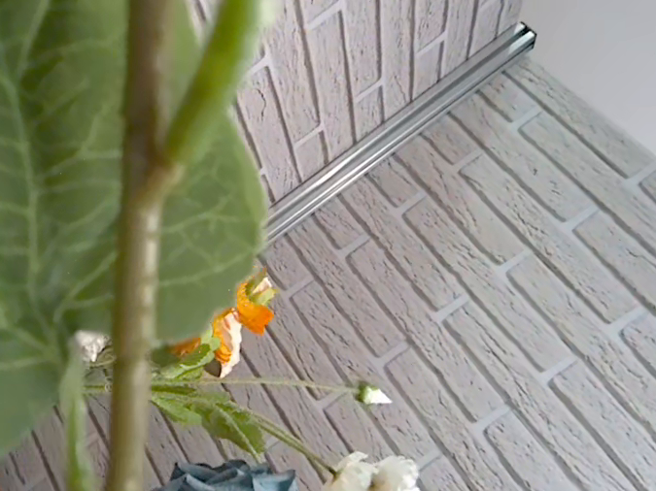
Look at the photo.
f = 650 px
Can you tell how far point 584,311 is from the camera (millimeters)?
877mm
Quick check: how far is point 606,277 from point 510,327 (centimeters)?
12.3cm
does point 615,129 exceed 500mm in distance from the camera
Yes
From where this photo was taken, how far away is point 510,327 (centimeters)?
88.0cm
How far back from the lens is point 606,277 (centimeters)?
89.0cm
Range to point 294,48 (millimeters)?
733mm
